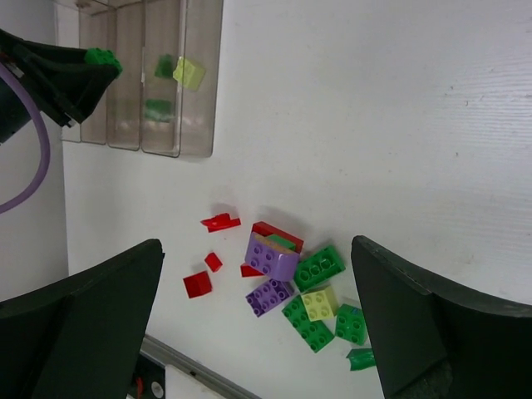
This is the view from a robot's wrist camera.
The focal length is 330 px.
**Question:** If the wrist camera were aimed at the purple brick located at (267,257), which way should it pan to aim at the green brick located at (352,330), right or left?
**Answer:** Right

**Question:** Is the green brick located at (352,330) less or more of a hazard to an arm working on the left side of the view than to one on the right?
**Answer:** Less

